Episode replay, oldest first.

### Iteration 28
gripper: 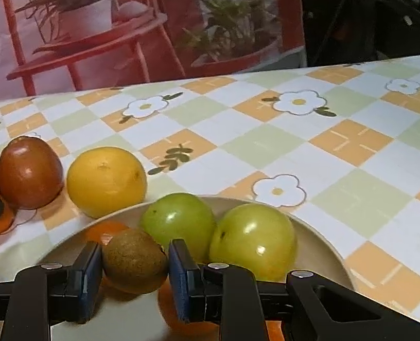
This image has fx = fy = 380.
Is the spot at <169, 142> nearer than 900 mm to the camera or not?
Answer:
yep

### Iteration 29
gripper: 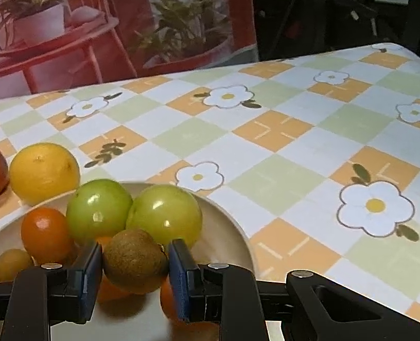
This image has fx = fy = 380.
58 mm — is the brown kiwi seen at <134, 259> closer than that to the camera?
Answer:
nope

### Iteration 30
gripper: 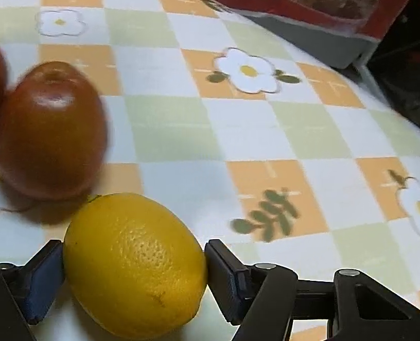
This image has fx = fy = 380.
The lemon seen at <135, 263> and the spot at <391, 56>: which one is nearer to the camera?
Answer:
That's the lemon seen at <135, 263>.
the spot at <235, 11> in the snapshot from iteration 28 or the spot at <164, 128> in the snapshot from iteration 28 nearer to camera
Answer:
The spot at <164, 128> in the snapshot from iteration 28, I think.
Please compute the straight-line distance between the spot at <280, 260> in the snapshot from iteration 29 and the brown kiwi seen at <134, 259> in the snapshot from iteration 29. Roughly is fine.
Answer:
124 mm or so.
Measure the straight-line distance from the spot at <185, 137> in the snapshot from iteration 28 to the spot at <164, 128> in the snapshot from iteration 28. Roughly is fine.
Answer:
Looks like 34 mm.
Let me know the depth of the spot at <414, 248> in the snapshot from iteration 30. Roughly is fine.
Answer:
247 mm or so.
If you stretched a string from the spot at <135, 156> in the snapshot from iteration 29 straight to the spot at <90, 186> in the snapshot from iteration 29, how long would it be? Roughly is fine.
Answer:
They're about 114 mm apart.
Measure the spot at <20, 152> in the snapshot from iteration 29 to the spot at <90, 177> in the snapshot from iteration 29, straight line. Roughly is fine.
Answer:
I get 72 mm.
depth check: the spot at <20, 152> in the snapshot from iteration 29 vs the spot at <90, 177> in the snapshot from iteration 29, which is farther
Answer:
Looks like the spot at <90, 177> in the snapshot from iteration 29.
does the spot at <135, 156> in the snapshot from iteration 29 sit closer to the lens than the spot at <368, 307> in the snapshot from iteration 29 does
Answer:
nope
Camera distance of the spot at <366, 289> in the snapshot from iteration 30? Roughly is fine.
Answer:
It's roughly 86 mm from the lens.
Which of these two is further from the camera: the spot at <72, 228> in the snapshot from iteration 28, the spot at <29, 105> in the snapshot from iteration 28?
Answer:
The spot at <29, 105> in the snapshot from iteration 28 lies farther out.
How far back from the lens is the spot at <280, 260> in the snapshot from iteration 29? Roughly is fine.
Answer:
The depth is 232 mm.
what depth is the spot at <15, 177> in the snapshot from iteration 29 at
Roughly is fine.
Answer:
I'd estimate 280 mm.
